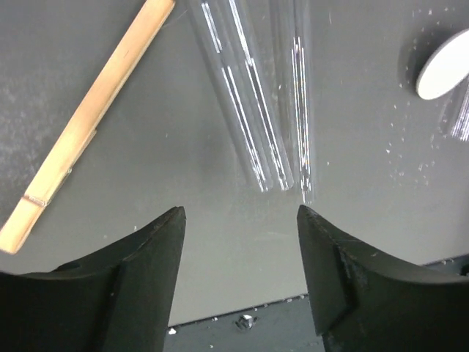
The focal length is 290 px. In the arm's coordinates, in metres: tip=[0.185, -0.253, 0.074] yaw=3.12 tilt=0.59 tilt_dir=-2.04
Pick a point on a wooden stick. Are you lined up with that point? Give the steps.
Wooden stick: pixel (78, 132)
Spot straight below the gripper: (216, 174)
Offset right in the image: about -0.081 m
Offset up in the image: about 0.039 m
Image right, in the arm's axes = (cos(yaw), sin(yaw)) = (cos(3.12), sin(3.12)) = (-1.000, 0.022)
Image up, in the arm's axes = (-sin(yaw), cos(yaw)) = (-0.022, -1.000)
Move = offset right * image right + offset up * image up = -0.081 * (-1.000, 0.022) + 0.039 * (-0.022, -1.000) = (0.080, -0.041) m
Goal = tip + move = (0.185, -0.253) + (0.080, -0.041) = (0.265, -0.294) m
Length of the move = sqrt(0.080^2 + (-0.041)^2) = 0.090 m
Lined up (within 0.02 m)? 0.090 >= 0.02, so no
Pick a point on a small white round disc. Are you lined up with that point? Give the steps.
Small white round disc: pixel (447, 67)
Spot straight below the gripper: (216, 174)
Offset right in the image: about 0.170 m
Offset up in the image: about 0.071 m
Image right, in the arm's axes = (cos(yaw), sin(yaw)) = (cos(3.12), sin(3.12)) = (-1.000, 0.022)
Image up, in the arm's axes = (-sin(yaw), cos(yaw)) = (-0.022, -1.000)
Move = offset right * image right + offset up * image up = 0.170 * (-1.000, 0.022) + 0.071 * (-0.022, -1.000) = (-0.172, -0.067) m
Goal = tip + move = (0.185, -0.253) + (-0.172, -0.067) = (0.013, -0.320) m
Length of the move = sqrt((-0.172)^2 + (-0.067)^2) = 0.185 m
Lined up (within 0.02 m)? 0.185 >= 0.02, so no
